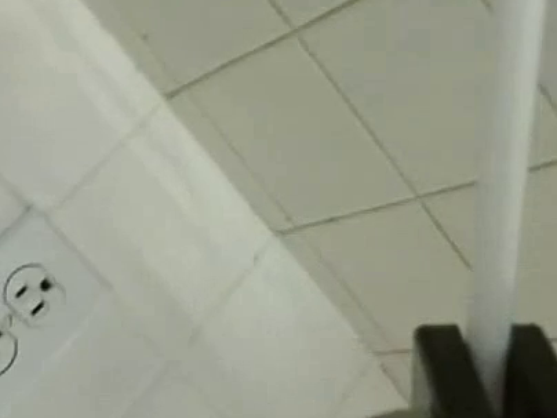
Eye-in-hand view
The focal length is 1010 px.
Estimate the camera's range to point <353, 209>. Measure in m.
0.589m
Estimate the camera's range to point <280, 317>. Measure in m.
0.649m
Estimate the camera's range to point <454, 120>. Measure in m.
0.493m
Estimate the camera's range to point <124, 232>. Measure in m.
0.591m
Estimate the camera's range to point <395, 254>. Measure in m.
0.597m
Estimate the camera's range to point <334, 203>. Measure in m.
0.598m
